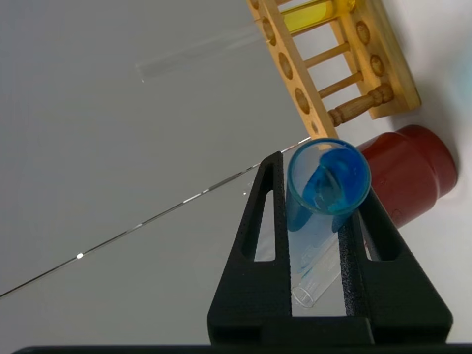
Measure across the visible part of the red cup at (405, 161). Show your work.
True size ≈ 7.2 cm
Opposite edges: (388, 132), (432, 206)
Apparent size = sqrt((432 - 388)^2 + (206 - 132)^2) = 86 px
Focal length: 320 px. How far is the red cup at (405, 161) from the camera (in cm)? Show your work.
Distance = focal length * true size / apparent size = 320 * 7.2 / 86 = 26.8 cm
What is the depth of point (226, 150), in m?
0.448
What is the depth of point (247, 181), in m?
0.457
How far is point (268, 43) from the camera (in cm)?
25.8
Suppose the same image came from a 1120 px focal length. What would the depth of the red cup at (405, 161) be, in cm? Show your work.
Distance = focal length * true size / apparent size = 1120 * 7.2 / 86 = 93.8 cm
